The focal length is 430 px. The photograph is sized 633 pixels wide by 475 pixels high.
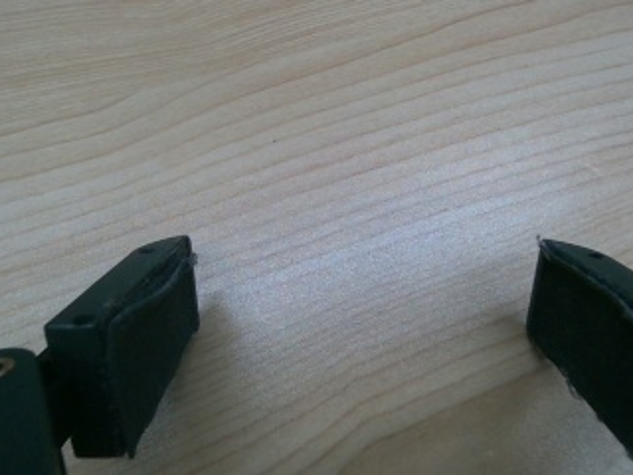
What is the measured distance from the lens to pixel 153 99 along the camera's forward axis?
141mm

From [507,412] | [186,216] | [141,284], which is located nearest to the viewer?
[141,284]

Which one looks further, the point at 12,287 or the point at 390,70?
the point at 390,70

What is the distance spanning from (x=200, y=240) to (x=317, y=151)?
4.4 centimetres

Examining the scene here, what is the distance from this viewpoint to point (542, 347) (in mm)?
93

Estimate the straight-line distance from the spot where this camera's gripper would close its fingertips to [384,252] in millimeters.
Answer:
9

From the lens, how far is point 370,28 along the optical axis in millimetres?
156

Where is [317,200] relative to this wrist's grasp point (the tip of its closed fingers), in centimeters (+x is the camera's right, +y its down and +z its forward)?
(-1.1, -1.8, 1.1)

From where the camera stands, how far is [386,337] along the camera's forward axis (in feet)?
0.354

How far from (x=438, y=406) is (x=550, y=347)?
0.098 feet

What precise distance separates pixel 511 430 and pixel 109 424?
0.280 feet

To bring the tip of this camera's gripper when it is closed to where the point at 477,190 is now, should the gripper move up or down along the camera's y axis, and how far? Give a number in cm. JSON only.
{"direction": "up", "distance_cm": 2.1}

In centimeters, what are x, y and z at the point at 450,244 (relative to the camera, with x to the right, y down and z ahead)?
(3.7, 0.2, 11.9)

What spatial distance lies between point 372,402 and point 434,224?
2.02 inches

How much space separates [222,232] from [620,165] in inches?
4.79

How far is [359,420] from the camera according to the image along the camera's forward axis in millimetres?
100

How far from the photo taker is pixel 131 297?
0.229ft

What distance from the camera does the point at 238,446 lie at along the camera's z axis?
0.097 m

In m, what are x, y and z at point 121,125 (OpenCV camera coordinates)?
(-0.061, -0.035, 0.136)

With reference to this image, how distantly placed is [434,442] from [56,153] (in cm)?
13.3

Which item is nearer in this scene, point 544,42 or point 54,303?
point 54,303

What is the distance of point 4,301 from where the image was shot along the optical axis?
11.1cm

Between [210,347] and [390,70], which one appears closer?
[210,347]

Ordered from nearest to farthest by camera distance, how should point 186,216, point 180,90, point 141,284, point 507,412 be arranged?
point 141,284, point 507,412, point 186,216, point 180,90

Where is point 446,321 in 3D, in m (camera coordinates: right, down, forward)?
(0.033, 0.022, 0.110)

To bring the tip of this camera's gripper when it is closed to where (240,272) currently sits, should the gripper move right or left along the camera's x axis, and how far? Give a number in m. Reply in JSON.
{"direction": "left", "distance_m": 0.032}

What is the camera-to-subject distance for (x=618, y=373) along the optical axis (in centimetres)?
6.8
